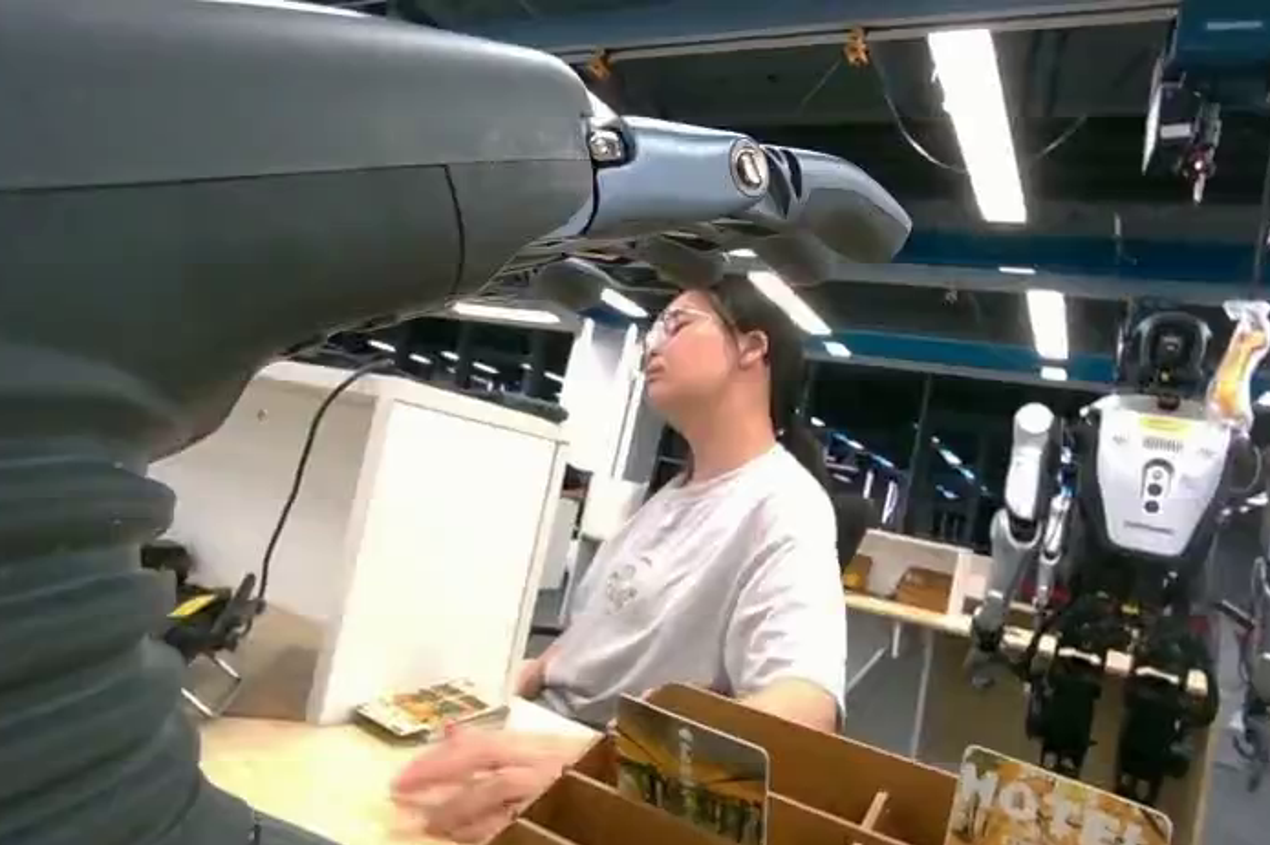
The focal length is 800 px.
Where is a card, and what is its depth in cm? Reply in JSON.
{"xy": [690, 769], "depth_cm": 24.9}
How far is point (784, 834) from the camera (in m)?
0.262
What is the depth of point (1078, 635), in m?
2.028
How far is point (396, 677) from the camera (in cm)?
60.7
